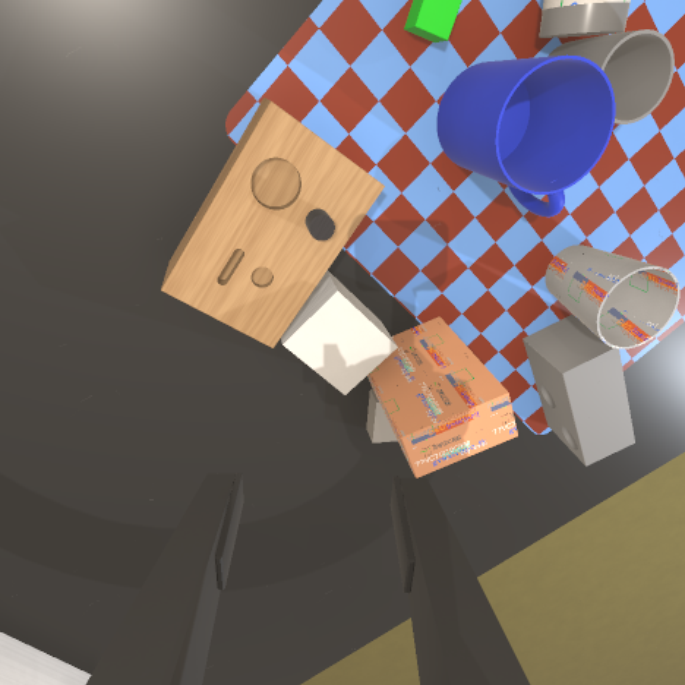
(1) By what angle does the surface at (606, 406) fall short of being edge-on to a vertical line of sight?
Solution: 90 deg.
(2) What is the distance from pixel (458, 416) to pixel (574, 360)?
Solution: 15.0 cm.
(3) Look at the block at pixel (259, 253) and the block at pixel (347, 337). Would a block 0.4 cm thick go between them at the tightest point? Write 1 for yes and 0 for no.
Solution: 1
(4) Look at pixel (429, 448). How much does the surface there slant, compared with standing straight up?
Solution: 90 deg.
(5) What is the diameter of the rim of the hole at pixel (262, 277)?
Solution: 1.5 cm.
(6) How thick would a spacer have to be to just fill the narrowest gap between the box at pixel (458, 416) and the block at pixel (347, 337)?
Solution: 0.5 cm.
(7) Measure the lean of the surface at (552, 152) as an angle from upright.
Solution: 0 deg.
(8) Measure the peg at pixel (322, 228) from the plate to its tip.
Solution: 1.7 cm.
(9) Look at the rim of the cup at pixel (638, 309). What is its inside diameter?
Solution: 6.3 cm.
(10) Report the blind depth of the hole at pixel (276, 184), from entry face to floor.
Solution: 0.9 cm.
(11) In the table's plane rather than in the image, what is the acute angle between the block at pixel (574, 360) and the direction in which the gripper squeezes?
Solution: 63 deg.
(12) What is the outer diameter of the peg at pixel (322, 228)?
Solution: 1.6 cm.
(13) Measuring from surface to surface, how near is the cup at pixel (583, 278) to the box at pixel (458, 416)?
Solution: 9.0 cm.
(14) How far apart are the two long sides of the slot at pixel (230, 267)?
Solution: 0.7 cm.
